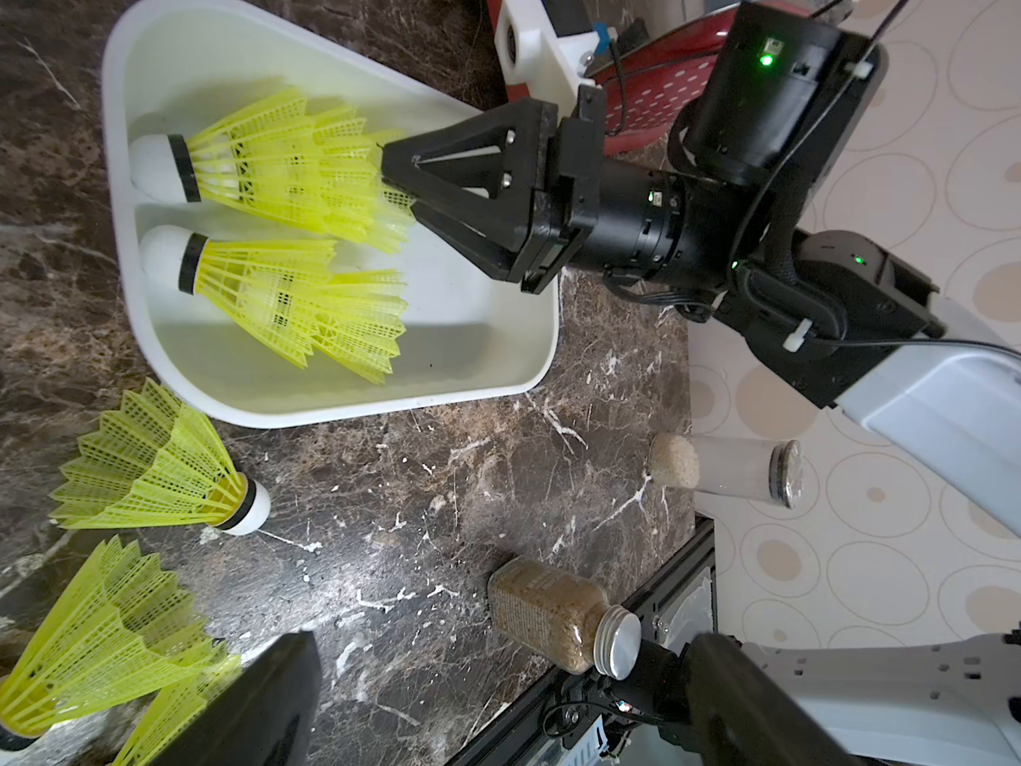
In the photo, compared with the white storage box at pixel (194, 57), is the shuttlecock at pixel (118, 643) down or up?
down
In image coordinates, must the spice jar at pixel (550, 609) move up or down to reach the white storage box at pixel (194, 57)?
up
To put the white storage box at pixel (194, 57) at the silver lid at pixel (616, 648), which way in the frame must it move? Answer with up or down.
down
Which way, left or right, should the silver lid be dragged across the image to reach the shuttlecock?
left
